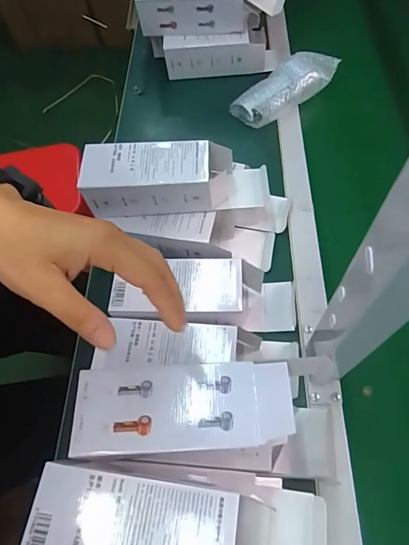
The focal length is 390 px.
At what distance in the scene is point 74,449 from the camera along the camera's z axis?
1.149 feet

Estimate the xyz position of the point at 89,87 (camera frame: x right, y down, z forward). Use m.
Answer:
(-0.595, -0.968, 1.955)

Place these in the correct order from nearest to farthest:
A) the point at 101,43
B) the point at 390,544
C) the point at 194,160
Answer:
the point at 194,160
the point at 390,544
the point at 101,43

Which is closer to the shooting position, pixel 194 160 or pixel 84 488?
pixel 84 488

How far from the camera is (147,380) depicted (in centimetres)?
36.9

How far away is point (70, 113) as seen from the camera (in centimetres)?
217.9

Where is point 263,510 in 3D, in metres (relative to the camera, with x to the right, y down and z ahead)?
(0.055, 0.216, 0.374)

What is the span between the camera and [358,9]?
104.6 cm

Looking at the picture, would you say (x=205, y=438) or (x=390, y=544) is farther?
(x=390, y=544)

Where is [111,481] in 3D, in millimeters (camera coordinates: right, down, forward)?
(-75, 168, 337)

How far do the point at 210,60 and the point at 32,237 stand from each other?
621 millimetres

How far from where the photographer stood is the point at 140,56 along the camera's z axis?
31.95 inches

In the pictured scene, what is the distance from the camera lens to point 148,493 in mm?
331

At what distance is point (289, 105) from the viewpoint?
66.5cm

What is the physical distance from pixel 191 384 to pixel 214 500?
90 mm

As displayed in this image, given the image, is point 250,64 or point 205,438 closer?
point 205,438

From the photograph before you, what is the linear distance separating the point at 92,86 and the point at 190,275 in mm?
1844

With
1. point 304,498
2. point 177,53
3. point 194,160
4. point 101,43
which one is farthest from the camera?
point 101,43

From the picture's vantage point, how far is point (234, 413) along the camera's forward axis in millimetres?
351

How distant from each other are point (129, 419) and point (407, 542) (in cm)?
42.4

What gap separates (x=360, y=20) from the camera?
3.581 feet

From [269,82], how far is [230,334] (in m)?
0.463

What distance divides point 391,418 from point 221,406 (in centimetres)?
35.2
